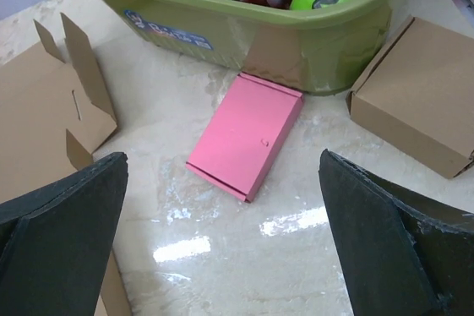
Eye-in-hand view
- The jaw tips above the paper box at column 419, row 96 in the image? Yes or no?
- No.
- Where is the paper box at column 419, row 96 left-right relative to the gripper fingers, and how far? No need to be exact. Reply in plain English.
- The arm's lateral step to align the jaws with the paper box at column 419, row 96 is 7 inches to the right.
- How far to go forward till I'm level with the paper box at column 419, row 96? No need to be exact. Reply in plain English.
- To be level with the paper box at column 419, row 96, the gripper must still advance 5 inches.
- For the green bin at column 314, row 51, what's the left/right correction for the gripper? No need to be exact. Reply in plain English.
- The side-to-side move that centers the gripper on the green bin at column 314, row 51 is 3 inches to the right.
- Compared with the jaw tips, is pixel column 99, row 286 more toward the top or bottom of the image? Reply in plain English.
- Pixel column 99, row 286 is closer to the bottom edge than the jaw tips.
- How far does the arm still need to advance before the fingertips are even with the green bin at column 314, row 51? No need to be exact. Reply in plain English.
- The along-axis distance from the fingertips to the green bin at column 314, row 51 works out to 5 inches.
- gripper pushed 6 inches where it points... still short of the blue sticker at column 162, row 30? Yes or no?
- yes
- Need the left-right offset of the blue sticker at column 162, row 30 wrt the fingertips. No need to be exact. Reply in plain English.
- Lining my fingers up with the blue sticker at column 162, row 30 takes a sideways move of 3 inches to the left.
